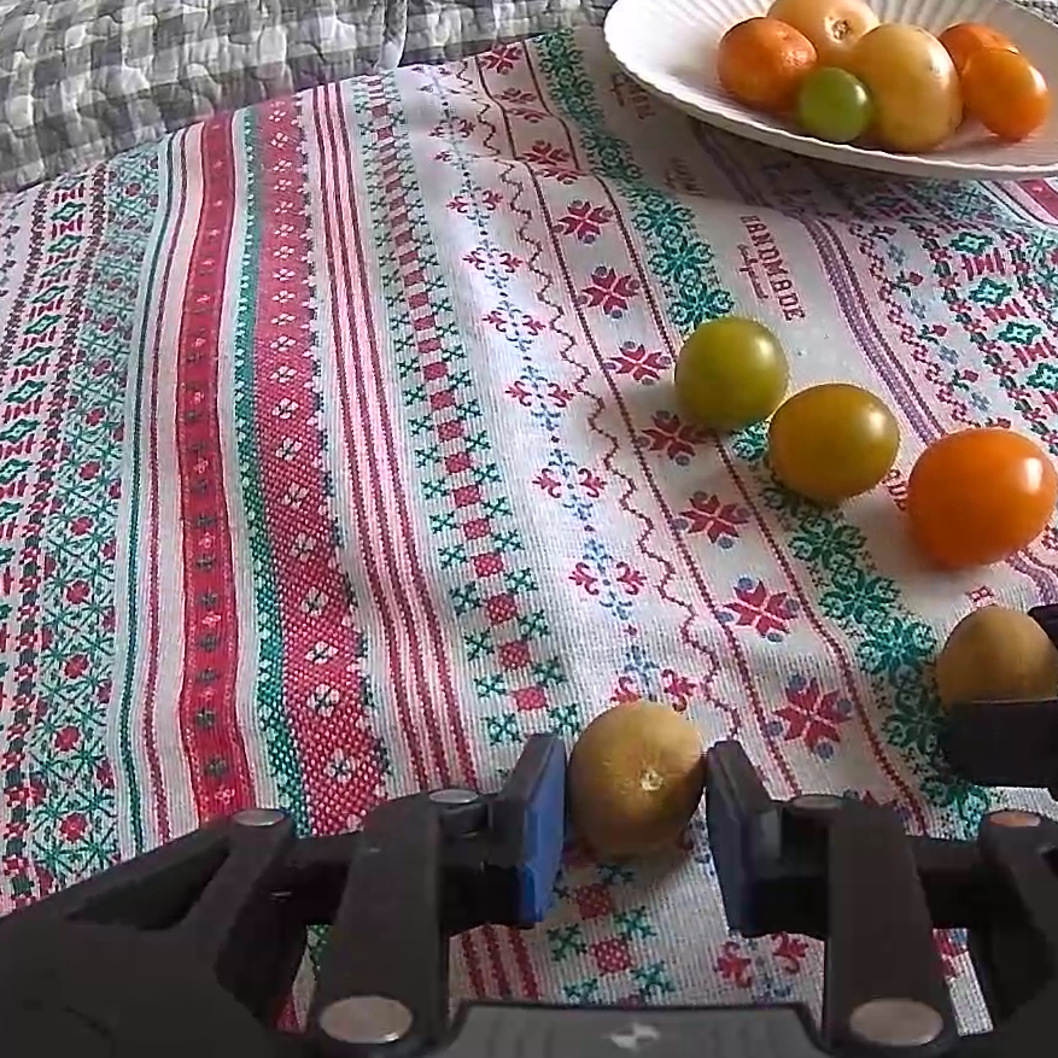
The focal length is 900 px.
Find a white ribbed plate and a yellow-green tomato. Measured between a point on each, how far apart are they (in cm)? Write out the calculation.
White ribbed plate: pixel (662, 34), depth ≈ 31.8 cm
Yellow-green tomato: pixel (730, 376), depth ≈ 21.8 cm
Offset in the image plane ≈ 16.5 cm
Depth offset = 31.8 - 21.8 = 10.0 cm
Total distance = sqrt(offset in the image plane^2 + depth offset^2) = sqrt(16.5^2 + 10.0^2) = 19.3 cm
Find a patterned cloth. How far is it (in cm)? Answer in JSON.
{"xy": [268, 459], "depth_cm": 21.4}
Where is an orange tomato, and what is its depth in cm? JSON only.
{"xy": [985, 491], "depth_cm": 19.3}
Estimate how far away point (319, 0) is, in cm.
32.0
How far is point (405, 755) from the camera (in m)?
0.17
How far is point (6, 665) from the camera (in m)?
0.18
